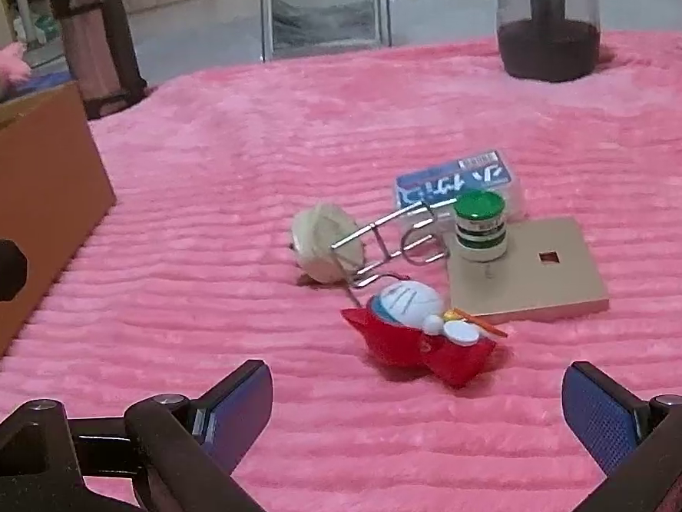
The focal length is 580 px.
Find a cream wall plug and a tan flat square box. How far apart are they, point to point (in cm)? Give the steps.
Cream wall plug: at (322, 240), depth ≈ 35.9 cm
Tan flat square box: at (535, 278), depth ≈ 32.9 cm
Gap in the image plane ≈ 13.0 cm
Depth gap = 35.9 - 32.9 = 3.0 cm
Distance = √(gap in the image plane² + depth gap²) = √(13.0² + 3.0²) = 13.3 cm
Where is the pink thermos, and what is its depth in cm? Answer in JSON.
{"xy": [94, 32], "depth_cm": 72.7}
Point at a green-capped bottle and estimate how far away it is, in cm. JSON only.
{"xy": [479, 226], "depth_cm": 33.6}
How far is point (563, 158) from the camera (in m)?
0.457
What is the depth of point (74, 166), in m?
0.442
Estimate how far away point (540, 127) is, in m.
0.501
